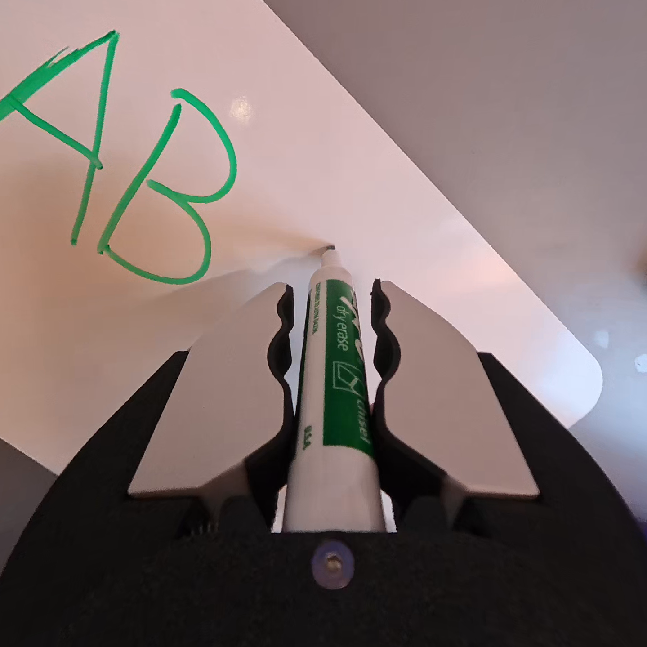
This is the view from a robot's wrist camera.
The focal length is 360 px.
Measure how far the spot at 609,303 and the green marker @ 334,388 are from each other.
roughly 0.157 metres
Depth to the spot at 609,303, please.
roughly 0.164 metres
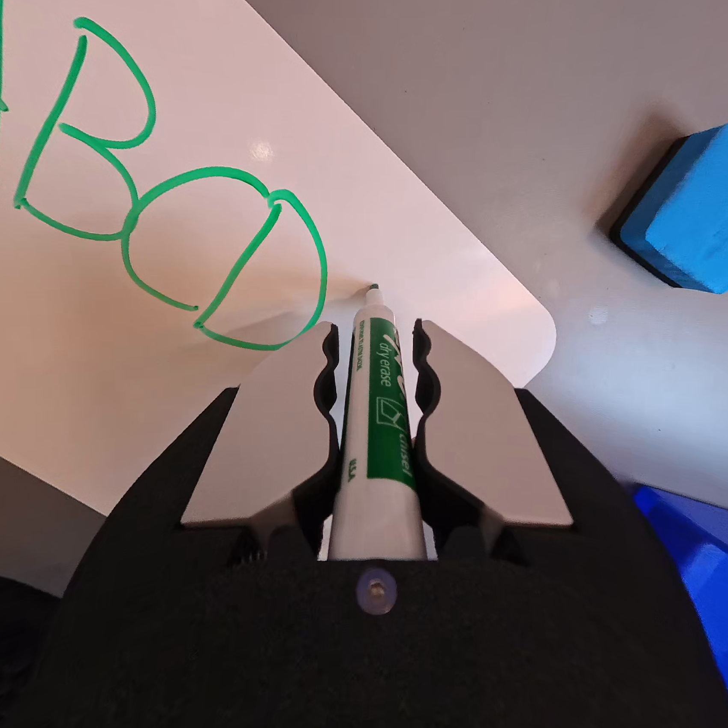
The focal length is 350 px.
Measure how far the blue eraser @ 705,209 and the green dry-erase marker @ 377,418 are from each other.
roughly 0.159 metres
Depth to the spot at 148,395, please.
roughly 0.172 metres
